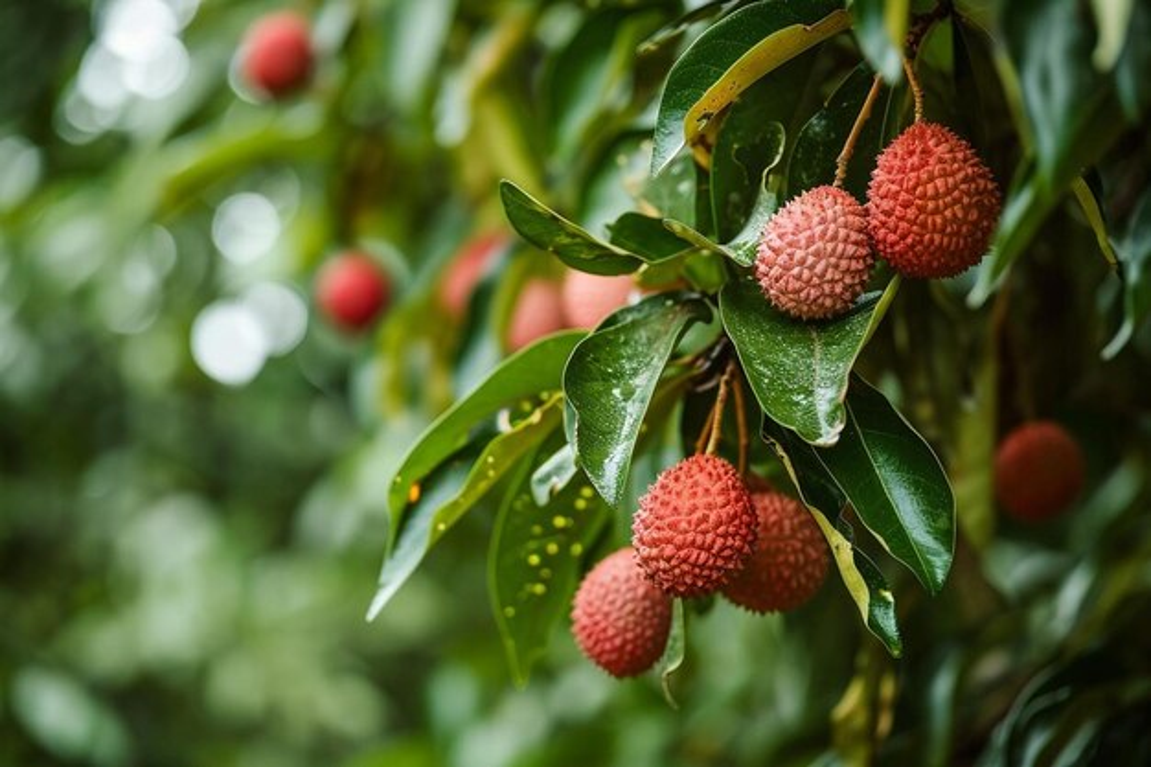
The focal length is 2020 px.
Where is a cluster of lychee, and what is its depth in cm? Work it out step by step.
Location: (695, 561)
Edges: (572, 628), (802, 504)
Size in the image = √((802 − 572)² + (628 − 504)²) = 261 px
True size ≈ 6.6 cm
Distance from the camera = focal length × true size ÷ size in the image = 2020 × 6.6 ÷ 261 = 51.1 cm
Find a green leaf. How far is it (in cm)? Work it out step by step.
Location: (839, 534)
Edges: (767, 418), (901, 653)
Size in the image = √((901 − 767)² + (653 − 418)²) = 271 px
True size ≈ 6.4 cm
Distance from the camera = focal length × true size ÷ size in the image = 2020 × 6.4 ÷ 271 = 47.7 cm
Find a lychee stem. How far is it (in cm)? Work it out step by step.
Location: (855, 133)
Edges: (835, 186), (879, 76)
Size in the image = √((879 − 835)² + (186 − 76)²) = 118 px
True size ≈ 2.8 cm
Distance from the camera = focal length × true size ÷ size in the image = 2020 × 2.8 ÷ 118 = 47.9 cm
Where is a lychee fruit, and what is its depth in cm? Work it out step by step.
Location: (931, 203)
Edges: (925, 124), (938, 276)
Size in the image = √((938 − 925)² + (276 − 124)²) = 153 px
True size ≈ 3.5 cm
Distance from the camera = focal length × true size ÷ size in the image = 2020 × 3.5 ÷ 153 = 46.2 cm
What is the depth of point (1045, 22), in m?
0.428
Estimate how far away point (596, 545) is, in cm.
57.4
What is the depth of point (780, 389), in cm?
46.5
